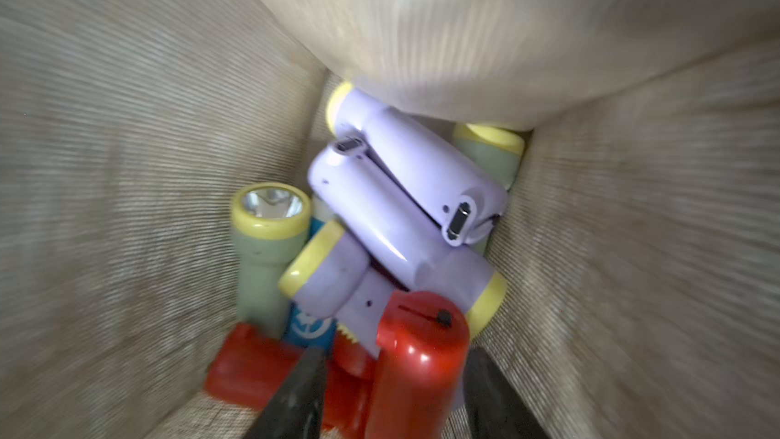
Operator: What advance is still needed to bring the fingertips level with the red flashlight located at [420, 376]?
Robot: Around 0.01 metres
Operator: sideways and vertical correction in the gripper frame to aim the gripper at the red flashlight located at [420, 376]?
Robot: Right by 0.01 metres, down by 0.02 metres
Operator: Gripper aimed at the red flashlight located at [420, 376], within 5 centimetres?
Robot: Yes
